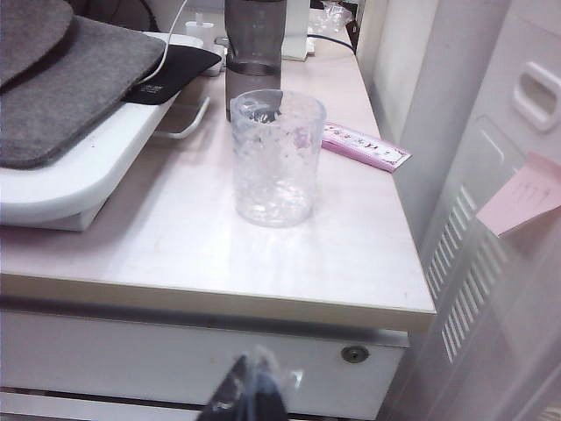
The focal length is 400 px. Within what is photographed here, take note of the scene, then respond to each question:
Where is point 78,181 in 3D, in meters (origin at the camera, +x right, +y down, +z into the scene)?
(-0.159, -0.023, 0.303)

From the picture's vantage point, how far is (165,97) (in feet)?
1.428

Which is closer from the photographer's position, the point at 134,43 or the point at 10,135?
the point at 10,135

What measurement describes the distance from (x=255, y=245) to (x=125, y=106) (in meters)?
0.206

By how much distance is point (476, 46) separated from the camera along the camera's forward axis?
1.507ft

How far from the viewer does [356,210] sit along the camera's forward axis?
0.385m

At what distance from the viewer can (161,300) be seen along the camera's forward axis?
30.5cm

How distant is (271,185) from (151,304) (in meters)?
0.135

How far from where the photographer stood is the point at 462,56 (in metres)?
0.467

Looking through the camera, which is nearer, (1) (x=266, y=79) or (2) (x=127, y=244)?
(2) (x=127, y=244)

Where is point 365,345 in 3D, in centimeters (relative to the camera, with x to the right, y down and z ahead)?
(6.6, 11.4, 34.1)

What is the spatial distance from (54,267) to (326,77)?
21.69 inches

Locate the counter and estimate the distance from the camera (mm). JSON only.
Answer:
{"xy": [202, 264], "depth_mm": 315}

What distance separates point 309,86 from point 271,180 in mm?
385

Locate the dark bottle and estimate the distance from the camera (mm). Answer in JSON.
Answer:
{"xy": [255, 39], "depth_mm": 474}

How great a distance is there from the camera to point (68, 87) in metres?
0.396

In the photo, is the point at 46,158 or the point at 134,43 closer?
the point at 46,158

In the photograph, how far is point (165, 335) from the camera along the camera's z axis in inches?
13.71

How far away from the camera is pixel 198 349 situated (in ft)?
1.179
